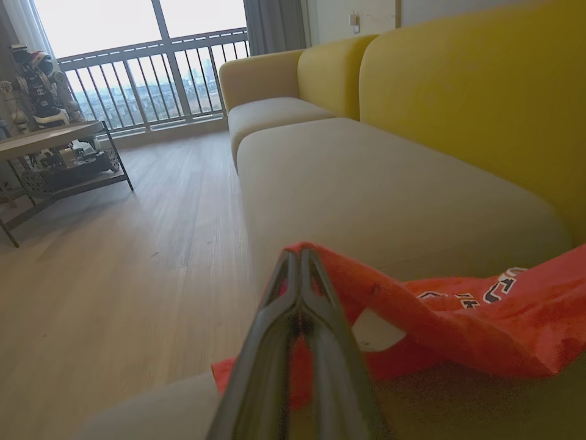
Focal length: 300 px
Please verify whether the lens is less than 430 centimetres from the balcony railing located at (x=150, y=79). yes
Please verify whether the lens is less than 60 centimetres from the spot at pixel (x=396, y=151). no
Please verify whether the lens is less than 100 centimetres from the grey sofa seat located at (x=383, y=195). yes
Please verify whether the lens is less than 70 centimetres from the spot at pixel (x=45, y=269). no
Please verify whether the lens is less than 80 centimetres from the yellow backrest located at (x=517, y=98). yes
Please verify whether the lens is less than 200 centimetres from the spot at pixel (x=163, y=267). yes
